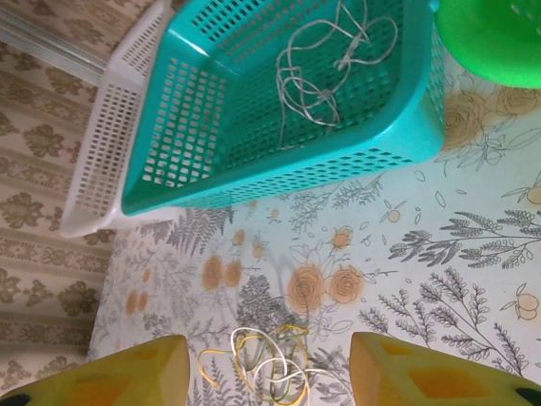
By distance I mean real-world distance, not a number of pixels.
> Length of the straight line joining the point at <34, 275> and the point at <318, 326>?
Approximately 61 centimeters.
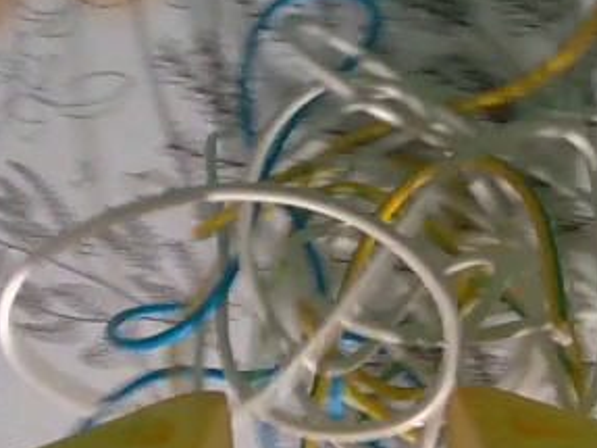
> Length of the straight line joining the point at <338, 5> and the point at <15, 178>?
Approximately 8 centimeters.
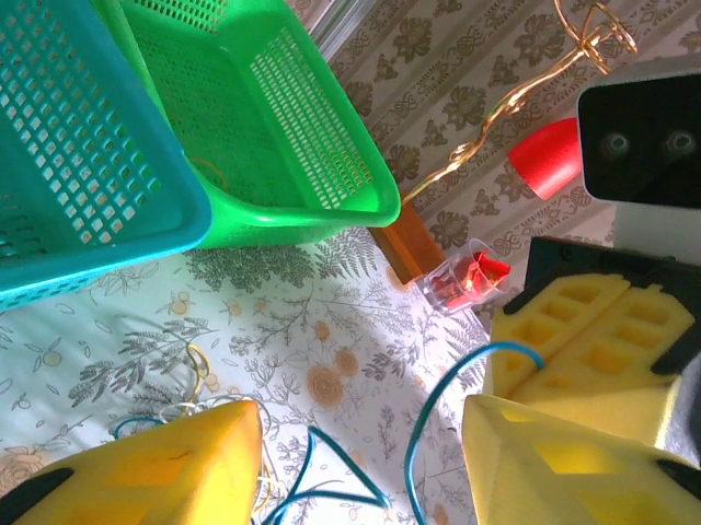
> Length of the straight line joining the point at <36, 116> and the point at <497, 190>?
Approximately 58 centimeters.
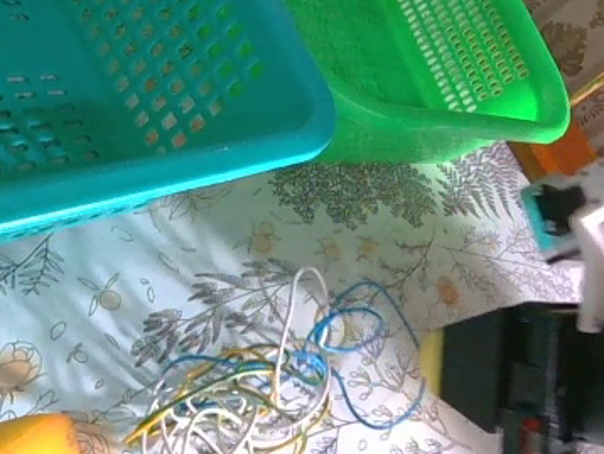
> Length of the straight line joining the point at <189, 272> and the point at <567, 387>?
Approximately 18 centimeters.
